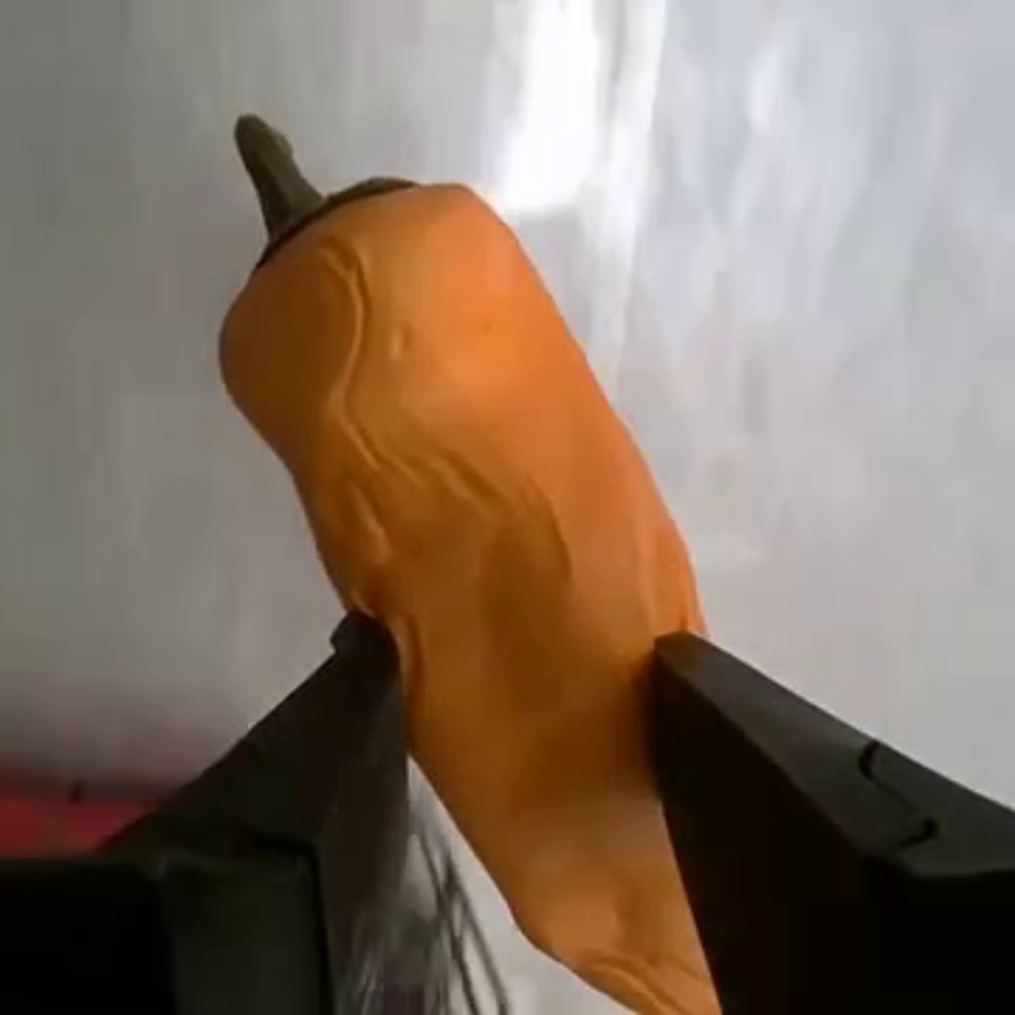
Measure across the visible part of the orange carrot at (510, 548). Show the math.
True span ≈ 3.6 cm
Endpoints: (373, 619), (652, 476)
Span in the image = √((652 - 373)² + (619 - 476)²) = 314 px
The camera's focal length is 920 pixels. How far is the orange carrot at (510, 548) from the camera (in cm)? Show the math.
Depth = focal length × true span / span in the image = 920 × 3.6 / 314 = 10.5 cm
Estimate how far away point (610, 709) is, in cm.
9.9
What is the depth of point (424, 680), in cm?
10.2
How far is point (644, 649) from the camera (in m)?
0.099
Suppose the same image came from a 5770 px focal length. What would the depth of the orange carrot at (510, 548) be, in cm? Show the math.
Depth = focal length × true span / span in the image = 5770 × 3.6 / 314 = 66.2 cm
